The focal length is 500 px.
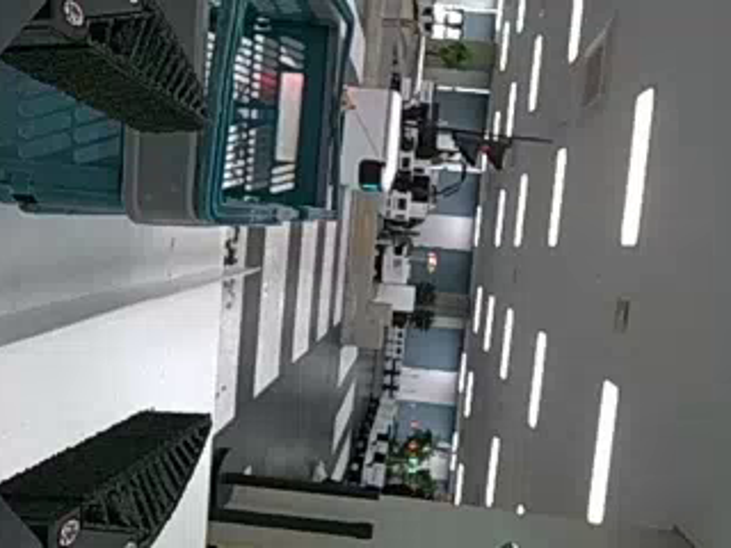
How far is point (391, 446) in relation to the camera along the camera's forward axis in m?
10.209

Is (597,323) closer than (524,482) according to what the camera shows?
Yes

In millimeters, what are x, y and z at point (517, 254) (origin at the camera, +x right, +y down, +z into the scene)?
(2633, -338, 8428)

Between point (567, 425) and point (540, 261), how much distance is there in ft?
8.560

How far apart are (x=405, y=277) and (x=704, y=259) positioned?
23.197 feet

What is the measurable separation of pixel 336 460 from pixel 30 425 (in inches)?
303.81

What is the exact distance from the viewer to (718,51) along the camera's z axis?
2.948m

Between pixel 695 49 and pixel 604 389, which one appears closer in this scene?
pixel 695 49

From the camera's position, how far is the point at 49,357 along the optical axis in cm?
36.6

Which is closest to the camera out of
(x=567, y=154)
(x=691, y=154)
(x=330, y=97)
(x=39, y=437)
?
(x=39, y=437)

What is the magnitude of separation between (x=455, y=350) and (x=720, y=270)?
980.5 cm

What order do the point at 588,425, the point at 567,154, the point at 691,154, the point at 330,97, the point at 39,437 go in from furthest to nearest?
the point at 567,154 → the point at 588,425 → the point at 691,154 → the point at 330,97 → the point at 39,437

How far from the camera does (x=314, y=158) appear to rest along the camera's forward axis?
502 mm

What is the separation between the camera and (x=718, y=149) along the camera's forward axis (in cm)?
282.4

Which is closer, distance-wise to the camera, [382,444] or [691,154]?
[691,154]

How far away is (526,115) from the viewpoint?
28.371 feet

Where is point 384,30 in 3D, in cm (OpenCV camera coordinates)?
(27.6, -337.5, 681.2)

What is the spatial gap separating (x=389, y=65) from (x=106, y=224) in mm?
8022

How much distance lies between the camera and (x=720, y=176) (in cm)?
277.6

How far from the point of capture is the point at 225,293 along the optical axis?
261.6 centimetres

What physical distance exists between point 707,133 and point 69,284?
3632mm

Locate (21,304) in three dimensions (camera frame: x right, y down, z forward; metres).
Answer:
(-0.223, 0.020, 0.334)

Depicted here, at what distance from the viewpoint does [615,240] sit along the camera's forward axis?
14.075 ft
